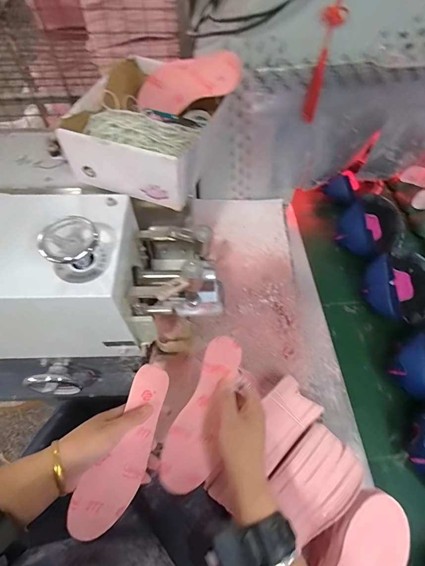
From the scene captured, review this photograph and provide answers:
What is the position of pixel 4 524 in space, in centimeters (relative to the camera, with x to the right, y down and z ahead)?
(-19.6, 22.8, 30.0)

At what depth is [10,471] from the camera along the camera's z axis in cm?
33.4

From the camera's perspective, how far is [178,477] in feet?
1.328

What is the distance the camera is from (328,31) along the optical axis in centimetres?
52.4

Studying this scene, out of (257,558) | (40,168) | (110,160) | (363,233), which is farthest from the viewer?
(363,233)

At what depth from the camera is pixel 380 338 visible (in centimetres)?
67.5

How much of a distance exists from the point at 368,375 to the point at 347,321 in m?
0.118

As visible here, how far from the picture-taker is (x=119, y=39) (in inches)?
26.77

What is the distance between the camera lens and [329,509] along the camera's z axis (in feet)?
1.462

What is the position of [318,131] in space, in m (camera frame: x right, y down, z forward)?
(0.223, -0.319, 0.671)

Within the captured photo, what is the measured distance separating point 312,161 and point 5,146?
613mm

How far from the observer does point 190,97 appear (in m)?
0.519

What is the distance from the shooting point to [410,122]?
2.227ft

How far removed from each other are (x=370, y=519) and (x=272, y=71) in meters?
0.718

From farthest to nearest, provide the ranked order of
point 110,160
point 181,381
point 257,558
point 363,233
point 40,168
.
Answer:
point 363,233
point 181,381
point 40,168
point 110,160
point 257,558

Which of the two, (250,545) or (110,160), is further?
(110,160)

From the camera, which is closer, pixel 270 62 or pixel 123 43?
pixel 270 62

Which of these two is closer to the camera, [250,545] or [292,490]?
[250,545]

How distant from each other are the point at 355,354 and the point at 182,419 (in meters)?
0.418

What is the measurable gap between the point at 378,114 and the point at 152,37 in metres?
0.502

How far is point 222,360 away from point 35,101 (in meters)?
0.772

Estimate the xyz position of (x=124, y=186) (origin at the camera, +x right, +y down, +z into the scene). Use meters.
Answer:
(-0.131, -0.142, 0.472)

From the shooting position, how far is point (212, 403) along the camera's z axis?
0.441 m
